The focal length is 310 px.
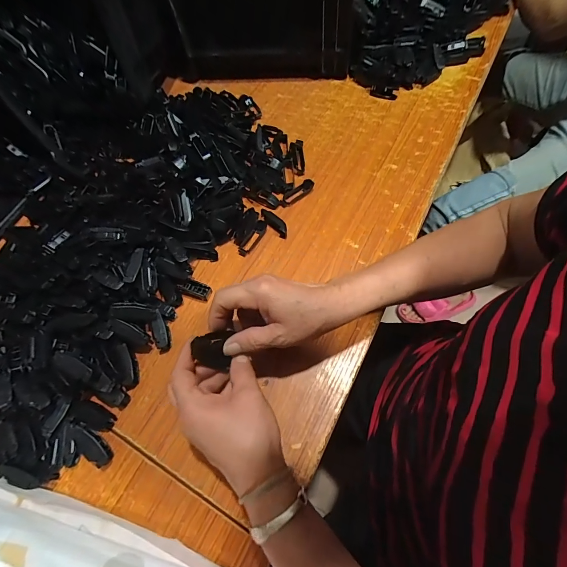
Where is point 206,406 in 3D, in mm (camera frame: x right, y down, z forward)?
(-65, 103, 266)

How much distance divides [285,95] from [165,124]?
22.4 centimetres

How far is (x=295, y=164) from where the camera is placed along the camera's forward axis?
0.489 metres

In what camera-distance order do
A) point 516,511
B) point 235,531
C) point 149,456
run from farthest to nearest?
point 149,456 > point 235,531 > point 516,511

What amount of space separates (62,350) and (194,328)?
140mm

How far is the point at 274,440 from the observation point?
0.259 m

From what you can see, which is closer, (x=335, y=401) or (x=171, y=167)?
(x=335, y=401)

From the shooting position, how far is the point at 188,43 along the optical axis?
1.874 ft

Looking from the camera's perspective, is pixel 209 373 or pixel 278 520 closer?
pixel 278 520

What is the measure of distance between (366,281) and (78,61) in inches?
22.07

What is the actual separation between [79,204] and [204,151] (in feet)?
0.639

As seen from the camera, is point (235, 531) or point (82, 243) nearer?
point (235, 531)

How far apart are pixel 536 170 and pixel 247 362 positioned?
665 mm

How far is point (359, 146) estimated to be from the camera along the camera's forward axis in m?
0.503

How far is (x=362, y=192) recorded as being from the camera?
0.463m

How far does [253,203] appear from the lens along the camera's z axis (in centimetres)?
47.5

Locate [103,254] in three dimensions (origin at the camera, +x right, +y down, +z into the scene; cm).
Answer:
(-22.2, -3.5, 38.9)

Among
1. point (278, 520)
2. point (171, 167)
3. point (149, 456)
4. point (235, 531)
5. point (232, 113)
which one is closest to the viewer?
point (278, 520)

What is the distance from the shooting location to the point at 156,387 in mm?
362

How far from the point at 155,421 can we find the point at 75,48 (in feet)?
1.844

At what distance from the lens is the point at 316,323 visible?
29.1cm

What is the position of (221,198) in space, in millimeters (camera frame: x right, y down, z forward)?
(-89, -121, 450)

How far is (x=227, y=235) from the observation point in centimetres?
45.1
